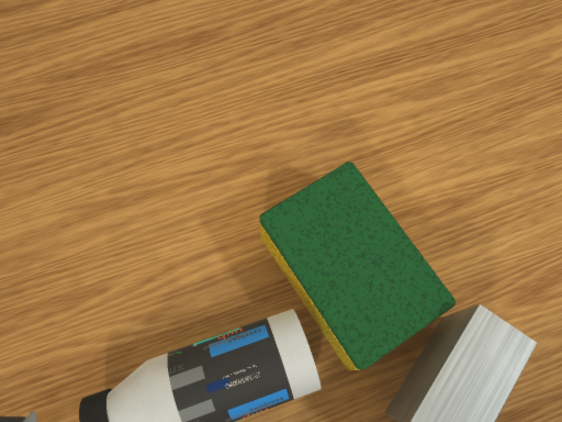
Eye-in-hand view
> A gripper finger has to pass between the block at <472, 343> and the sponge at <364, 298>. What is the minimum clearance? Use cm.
0.6 centimeters.
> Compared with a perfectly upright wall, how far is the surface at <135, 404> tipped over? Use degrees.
68°.
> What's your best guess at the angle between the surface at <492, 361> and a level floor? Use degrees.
0°.
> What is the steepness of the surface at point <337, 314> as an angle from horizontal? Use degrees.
0°.
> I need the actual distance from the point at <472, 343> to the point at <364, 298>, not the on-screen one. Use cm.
5.5 centimeters.
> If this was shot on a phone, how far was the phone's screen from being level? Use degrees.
18°.
